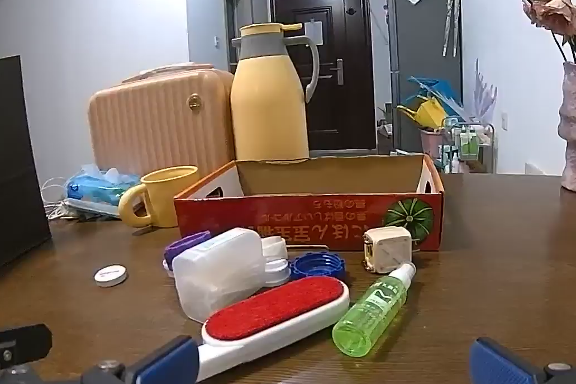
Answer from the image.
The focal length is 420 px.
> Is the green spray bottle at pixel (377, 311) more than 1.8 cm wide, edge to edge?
Yep
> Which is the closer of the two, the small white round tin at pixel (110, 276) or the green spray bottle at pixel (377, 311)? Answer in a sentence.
Of the small white round tin at pixel (110, 276) and the green spray bottle at pixel (377, 311), the one in front from the camera's view is the green spray bottle.
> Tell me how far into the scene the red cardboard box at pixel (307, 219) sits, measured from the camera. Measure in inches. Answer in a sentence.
The estimated depth of the red cardboard box at pixel (307, 219) from the camera is 18.8 in.
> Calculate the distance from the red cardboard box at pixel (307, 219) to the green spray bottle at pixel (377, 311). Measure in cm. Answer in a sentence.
The red cardboard box at pixel (307, 219) and the green spray bottle at pixel (377, 311) sit about 19.0 cm from each other.
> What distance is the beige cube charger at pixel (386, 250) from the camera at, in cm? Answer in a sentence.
The beige cube charger at pixel (386, 250) lies at roughly 42.5 cm from the camera.
